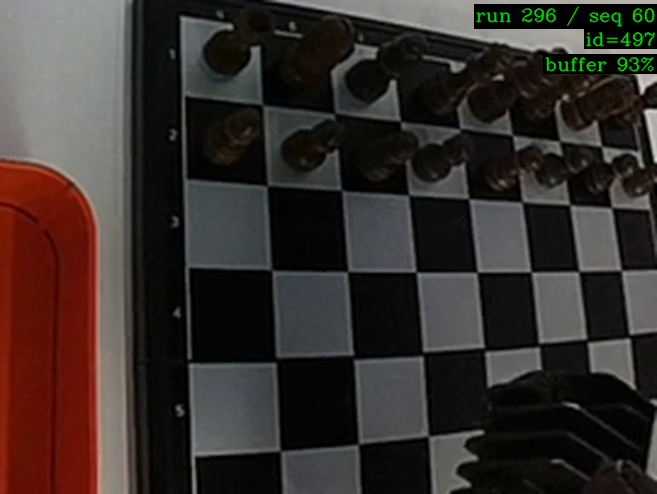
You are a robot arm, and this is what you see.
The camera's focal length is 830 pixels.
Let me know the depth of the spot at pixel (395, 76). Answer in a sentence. It's roughly 13.0 inches from the lens.
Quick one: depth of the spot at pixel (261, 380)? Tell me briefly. Roughly 11.3 inches.
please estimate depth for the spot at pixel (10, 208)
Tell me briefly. Roughly 10.4 inches from the viewpoint.
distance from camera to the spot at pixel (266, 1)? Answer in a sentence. The camera is 12.7 inches from the spot at pixel (266, 1).
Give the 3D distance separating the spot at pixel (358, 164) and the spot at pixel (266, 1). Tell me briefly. 3.0 inches
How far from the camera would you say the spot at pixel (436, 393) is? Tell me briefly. Estimated at 12.7 inches.
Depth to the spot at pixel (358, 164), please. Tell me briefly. Somewhere near 12.8 inches.
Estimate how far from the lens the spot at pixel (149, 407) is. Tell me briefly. 10.5 inches, roughly.
